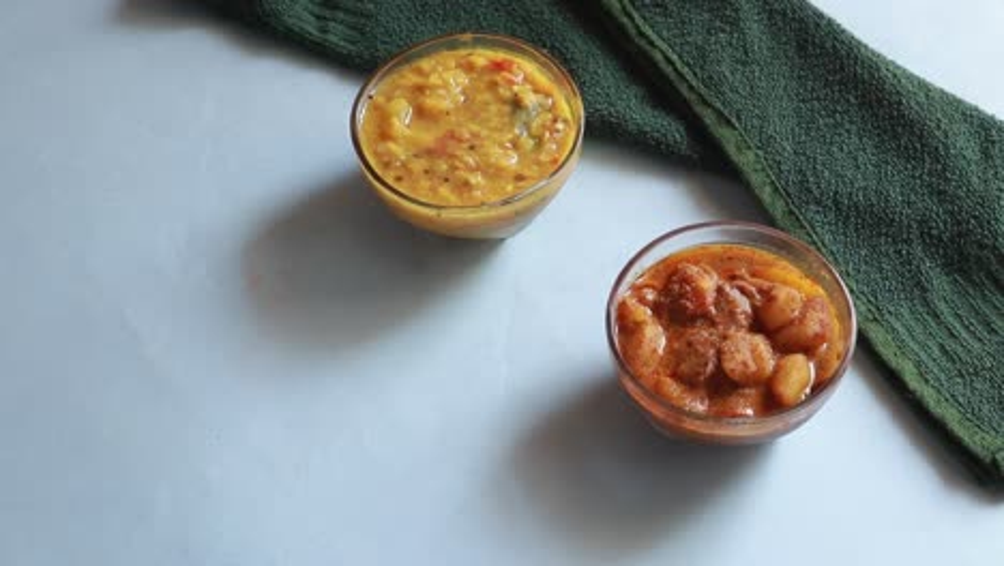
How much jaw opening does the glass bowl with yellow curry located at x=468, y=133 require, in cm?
Around 10.4 cm
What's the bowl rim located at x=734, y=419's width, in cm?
Around 9.7 cm
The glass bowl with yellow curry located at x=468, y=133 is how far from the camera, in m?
Around 0.802 m
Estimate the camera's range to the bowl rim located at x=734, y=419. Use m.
Around 0.688 m
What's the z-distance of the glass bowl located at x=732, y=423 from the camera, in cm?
Around 68.9 cm
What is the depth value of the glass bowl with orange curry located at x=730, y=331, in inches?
Around 28.1 in
